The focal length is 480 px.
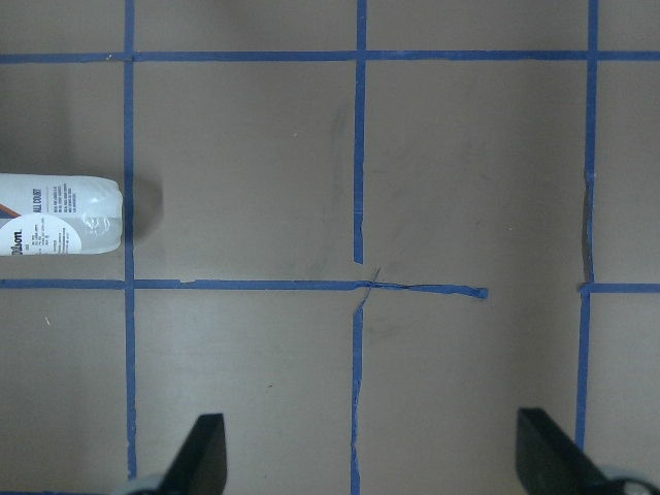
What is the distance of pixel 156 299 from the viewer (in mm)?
513

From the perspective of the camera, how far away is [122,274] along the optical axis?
0.51m

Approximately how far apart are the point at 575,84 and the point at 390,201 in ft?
0.73

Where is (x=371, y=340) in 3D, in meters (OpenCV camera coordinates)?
(0.043, 0.098, 0.510)

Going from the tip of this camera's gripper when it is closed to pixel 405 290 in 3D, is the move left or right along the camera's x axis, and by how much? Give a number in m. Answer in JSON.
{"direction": "right", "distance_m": 0.066}

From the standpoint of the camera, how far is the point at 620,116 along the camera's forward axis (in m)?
0.49

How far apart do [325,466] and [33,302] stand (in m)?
0.36

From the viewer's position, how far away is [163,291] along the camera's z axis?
512mm

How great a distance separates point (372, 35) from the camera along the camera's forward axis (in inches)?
19.33

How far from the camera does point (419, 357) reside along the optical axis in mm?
509

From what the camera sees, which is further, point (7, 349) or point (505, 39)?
point (7, 349)

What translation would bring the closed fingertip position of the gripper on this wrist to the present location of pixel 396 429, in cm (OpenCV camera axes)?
(5.8, 13.6, 35.4)

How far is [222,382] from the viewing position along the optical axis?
51.6 cm

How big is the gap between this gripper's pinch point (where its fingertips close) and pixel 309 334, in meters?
0.35

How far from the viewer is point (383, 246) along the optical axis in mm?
504

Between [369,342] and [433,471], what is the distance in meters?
0.16

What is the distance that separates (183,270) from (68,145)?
7.03 inches

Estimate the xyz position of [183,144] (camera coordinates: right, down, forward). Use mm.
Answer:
(-156, -109, 502)

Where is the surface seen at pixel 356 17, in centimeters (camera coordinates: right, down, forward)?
(2.6, -23.8, 49.0)

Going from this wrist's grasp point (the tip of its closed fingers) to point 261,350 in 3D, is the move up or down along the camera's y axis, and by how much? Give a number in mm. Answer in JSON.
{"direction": "down", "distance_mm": 50}

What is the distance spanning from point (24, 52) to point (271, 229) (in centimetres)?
32.0

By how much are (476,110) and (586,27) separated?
13.8 centimetres

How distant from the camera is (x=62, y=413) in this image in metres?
0.52
